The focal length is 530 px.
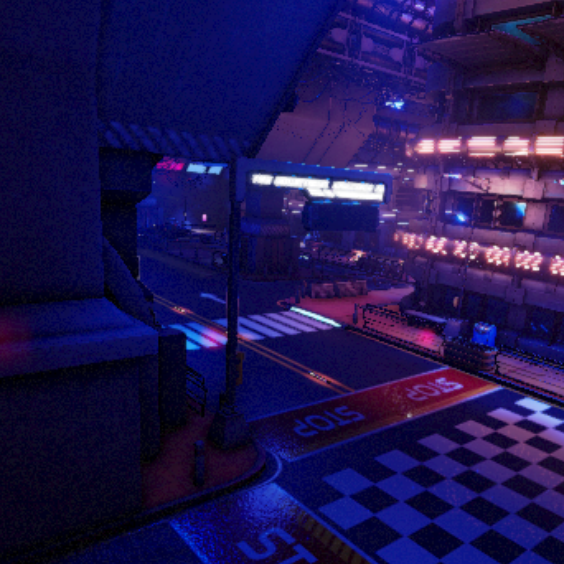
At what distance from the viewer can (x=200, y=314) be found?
2803 centimetres

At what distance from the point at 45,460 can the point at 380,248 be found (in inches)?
1999

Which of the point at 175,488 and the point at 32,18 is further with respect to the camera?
the point at 175,488

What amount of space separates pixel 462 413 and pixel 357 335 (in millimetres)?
9201

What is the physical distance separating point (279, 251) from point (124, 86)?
28.7 m

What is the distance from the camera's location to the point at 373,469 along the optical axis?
1312cm

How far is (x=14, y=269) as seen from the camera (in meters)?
9.21

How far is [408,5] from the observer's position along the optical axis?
33.3 metres

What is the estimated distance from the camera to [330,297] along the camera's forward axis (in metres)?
32.8

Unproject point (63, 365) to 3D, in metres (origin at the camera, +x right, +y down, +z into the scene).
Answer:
(-3.61, 1.46, 9.19)

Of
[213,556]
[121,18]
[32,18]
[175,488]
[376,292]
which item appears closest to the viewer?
[32,18]

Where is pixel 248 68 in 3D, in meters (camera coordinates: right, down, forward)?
(-0.66, -4.63, 12.43)

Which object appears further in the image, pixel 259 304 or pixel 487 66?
pixel 259 304

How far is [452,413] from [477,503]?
534 cm

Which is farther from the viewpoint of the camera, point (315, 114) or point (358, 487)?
point (315, 114)

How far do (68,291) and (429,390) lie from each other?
13.5 meters

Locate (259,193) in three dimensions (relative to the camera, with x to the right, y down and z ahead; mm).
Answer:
(-1379, -6170, 39854)

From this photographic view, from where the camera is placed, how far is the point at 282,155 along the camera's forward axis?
38463 mm

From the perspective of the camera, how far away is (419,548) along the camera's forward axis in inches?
397

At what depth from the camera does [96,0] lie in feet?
29.2

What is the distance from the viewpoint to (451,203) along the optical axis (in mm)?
26721

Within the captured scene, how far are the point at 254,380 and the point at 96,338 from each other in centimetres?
1019

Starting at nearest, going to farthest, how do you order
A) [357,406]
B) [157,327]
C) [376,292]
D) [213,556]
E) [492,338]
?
[213,556]
[157,327]
[357,406]
[492,338]
[376,292]
